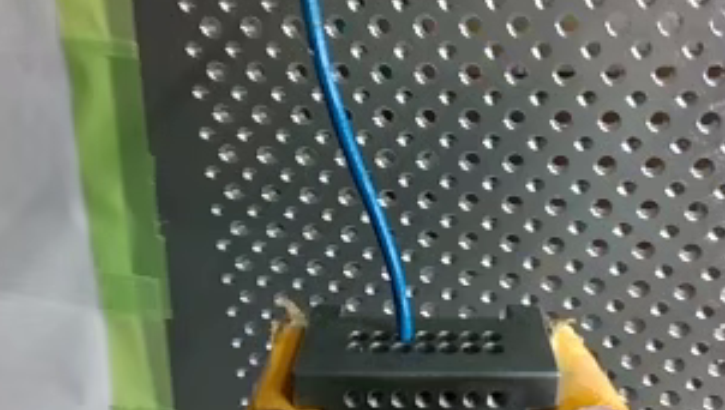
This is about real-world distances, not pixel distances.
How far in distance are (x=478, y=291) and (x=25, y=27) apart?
0.256 m

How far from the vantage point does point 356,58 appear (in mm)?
329

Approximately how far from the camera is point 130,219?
0.393 metres

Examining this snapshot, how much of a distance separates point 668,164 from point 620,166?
0.020 metres

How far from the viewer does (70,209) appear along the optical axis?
40.4 centimetres

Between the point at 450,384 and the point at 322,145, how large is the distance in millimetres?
245

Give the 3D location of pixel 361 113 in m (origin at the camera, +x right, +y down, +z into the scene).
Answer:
(0.000, -0.042, 0.337)

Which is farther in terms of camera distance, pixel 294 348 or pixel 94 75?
pixel 94 75

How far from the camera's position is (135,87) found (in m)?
0.365

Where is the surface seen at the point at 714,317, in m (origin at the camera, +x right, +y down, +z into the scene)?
(0.164, 0.052, 0.324)

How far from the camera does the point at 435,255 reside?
35.2cm

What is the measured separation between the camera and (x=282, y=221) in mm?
369

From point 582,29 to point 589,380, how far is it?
21.1 centimetres

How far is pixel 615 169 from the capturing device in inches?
12.38

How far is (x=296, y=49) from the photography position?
33.5cm

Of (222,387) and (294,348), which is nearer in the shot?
(294,348)

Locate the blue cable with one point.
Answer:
(349,137)

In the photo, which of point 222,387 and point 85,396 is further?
point 85,396
